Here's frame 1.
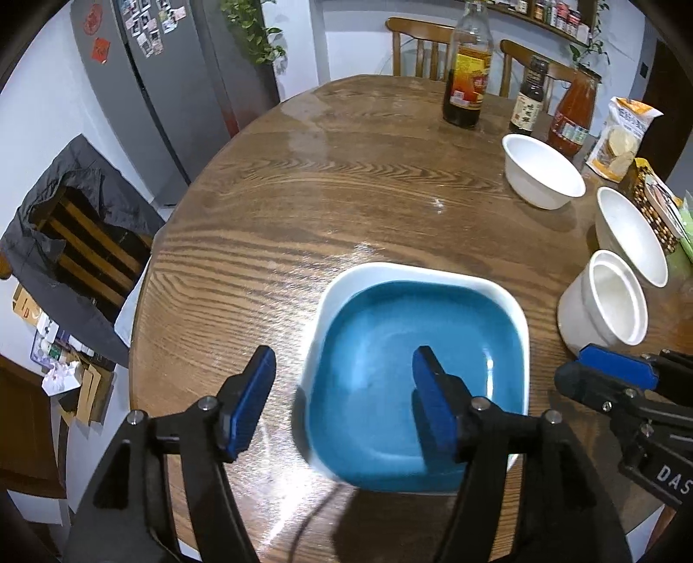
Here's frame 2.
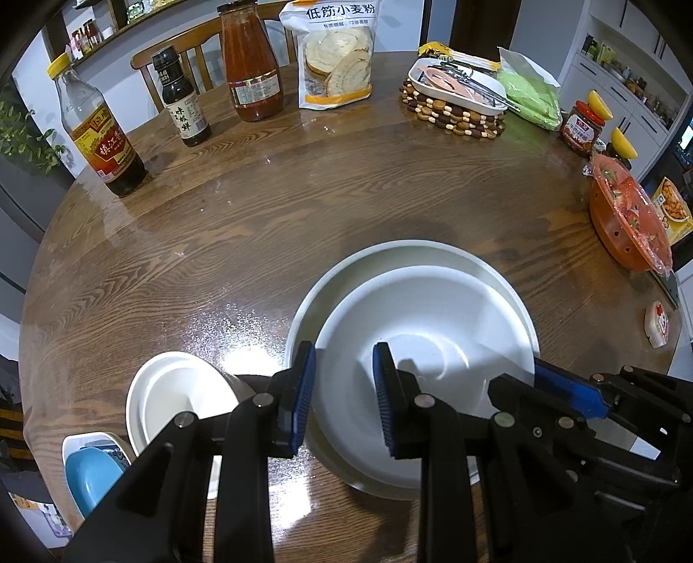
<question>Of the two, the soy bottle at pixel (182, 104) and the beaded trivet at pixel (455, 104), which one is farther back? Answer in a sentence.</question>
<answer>The farther one is the beaded trivet.</answer>
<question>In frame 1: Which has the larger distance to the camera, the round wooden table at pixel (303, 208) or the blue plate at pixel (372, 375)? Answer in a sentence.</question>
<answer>I'd go with the round wooden table.</answer>
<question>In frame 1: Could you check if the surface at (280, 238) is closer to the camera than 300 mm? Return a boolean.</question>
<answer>true</answer>
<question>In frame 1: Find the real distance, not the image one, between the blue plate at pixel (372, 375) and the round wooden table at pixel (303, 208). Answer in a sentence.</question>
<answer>The distance is about 174 mm.</answer>
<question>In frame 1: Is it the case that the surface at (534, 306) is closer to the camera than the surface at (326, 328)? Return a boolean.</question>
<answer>false</answer>
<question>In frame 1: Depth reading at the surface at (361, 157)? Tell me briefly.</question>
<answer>295 mm from the camera.</answer>
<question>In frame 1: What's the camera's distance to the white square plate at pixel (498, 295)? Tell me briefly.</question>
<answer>Roughly 167 mm.</answer>
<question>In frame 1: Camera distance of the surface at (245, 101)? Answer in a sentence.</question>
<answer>It's about 946 mm away.</answer>
